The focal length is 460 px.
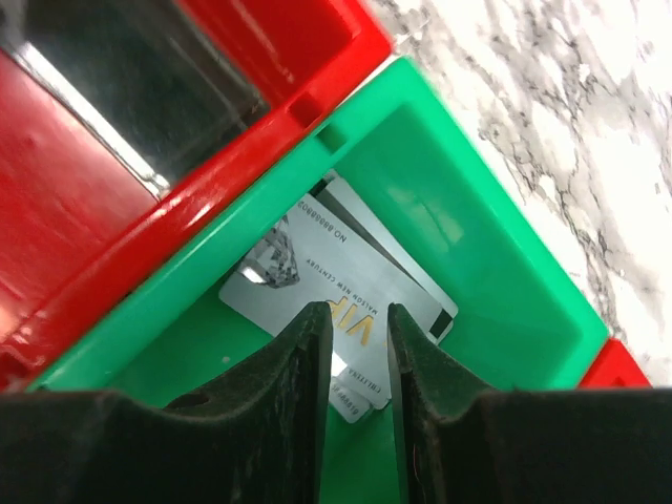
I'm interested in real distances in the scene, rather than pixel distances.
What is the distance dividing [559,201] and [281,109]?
0.188 metres

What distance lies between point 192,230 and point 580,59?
24.7 centimetres

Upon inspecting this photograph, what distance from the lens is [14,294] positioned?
0.164 m

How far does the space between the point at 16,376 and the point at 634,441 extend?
111 mm

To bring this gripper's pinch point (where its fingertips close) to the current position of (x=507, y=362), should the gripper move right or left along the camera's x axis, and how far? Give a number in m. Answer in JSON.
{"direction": "right", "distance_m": 0.058}

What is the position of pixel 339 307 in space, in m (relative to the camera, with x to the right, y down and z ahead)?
(0.002, 0.023, 0.194)

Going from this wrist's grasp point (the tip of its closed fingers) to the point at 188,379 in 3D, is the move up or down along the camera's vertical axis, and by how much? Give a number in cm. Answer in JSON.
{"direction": "down", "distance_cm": 3.0}

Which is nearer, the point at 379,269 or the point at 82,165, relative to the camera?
the point at 82,165

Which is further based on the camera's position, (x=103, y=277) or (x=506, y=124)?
(x=506, y=124)

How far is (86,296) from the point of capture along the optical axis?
0.103 metres

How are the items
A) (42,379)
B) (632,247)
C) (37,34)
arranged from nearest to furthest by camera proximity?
(42,379) → (37,34) → (632,247)

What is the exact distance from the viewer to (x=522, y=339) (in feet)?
0.561

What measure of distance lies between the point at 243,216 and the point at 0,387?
0.060m

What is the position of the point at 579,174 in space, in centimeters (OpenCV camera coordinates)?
(13.9, -4.4, 24.9)

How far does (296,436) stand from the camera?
87mm

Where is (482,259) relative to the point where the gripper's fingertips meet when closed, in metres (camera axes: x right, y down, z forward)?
(0.046, -0.017, 0.015)

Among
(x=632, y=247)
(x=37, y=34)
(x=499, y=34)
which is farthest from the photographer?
(x=632, y=247)

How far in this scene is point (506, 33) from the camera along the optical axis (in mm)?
233

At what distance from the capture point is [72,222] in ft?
0.555

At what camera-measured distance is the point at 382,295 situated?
0.200 m

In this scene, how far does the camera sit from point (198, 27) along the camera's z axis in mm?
179

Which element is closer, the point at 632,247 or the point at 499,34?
the point at 499,34

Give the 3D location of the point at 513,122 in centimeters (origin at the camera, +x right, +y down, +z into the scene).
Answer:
(9.5, -6.9, 23.4)

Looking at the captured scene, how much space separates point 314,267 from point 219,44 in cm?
9.5

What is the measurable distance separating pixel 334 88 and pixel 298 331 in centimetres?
6.4

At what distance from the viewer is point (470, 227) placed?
0.153 m

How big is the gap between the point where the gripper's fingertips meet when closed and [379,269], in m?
0.053
